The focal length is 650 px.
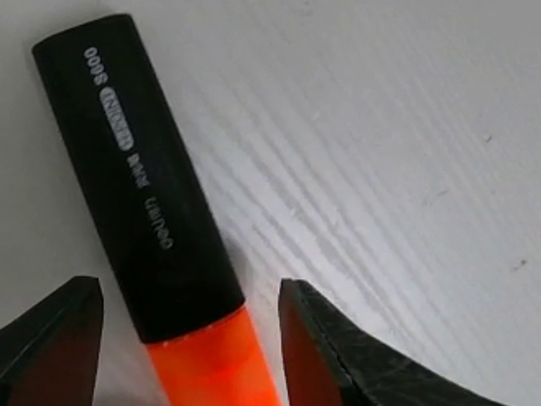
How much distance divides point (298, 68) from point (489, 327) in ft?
0.310

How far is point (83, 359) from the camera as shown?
124mm

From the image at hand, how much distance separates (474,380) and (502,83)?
0.281 ft

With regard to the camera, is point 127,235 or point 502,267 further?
point 502,267

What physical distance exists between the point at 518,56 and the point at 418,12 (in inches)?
1.29

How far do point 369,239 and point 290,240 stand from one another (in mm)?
23

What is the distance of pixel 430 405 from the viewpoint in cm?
7.6

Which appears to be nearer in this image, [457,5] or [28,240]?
[28,240]

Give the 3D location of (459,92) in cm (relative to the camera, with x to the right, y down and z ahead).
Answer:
(5.1, -3.0, 17.9)

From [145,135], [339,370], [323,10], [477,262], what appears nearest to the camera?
[339,370]

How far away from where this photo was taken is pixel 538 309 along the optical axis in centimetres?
19.7

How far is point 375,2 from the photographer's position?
168mm

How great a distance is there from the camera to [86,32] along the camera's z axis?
13.7cm

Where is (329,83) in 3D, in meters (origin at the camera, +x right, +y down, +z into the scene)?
(0.015, -0.031, 0.167)

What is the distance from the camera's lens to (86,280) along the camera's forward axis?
0.455 feet

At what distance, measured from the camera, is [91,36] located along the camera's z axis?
0.137m

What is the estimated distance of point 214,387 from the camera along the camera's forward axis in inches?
5.95

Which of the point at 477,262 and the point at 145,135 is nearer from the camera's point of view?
the point at 145,135

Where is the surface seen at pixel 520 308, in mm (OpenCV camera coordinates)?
(73, 31, 195)

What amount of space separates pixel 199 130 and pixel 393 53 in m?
0.055

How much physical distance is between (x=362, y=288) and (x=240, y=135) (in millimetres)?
54

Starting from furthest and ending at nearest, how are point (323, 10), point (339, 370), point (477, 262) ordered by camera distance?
1. point (477, 262)
2. point (323, 10)
3. point (339, 370)

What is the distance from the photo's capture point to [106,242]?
0.483 feet
